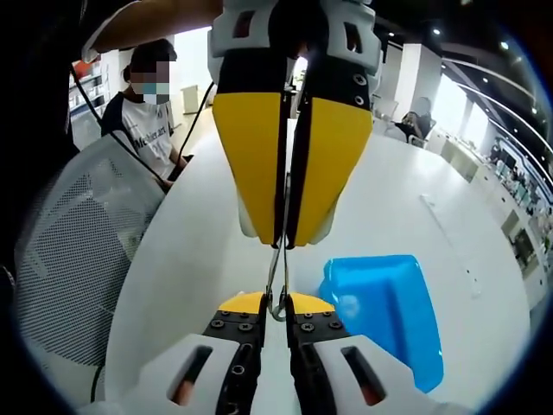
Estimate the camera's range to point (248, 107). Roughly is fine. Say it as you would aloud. two inches
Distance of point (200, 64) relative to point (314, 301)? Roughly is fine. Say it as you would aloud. one hundred eighty-three inches
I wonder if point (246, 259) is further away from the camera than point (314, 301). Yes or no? yes
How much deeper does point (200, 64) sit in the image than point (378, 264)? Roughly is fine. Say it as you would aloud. one hundred four inches
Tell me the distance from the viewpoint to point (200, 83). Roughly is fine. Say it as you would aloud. one hundred twenty-four inches
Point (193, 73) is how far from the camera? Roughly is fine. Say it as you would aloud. one hundred fourteen inches
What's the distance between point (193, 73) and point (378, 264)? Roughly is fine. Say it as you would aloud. one hundred eighty-three inches
